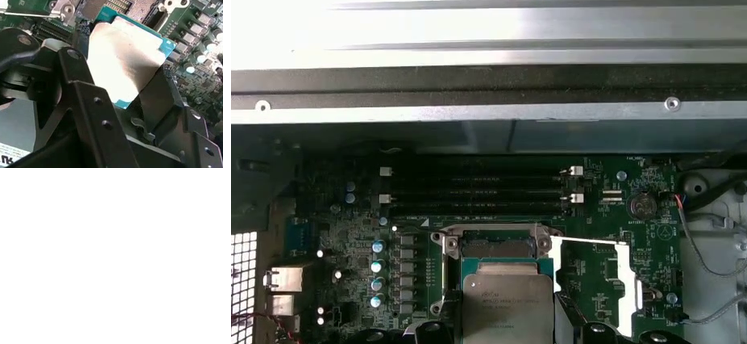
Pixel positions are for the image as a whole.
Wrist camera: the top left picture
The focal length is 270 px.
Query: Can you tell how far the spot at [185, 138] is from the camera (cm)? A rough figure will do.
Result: 11
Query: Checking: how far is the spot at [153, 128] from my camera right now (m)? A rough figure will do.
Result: 0.14
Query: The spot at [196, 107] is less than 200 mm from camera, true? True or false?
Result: false
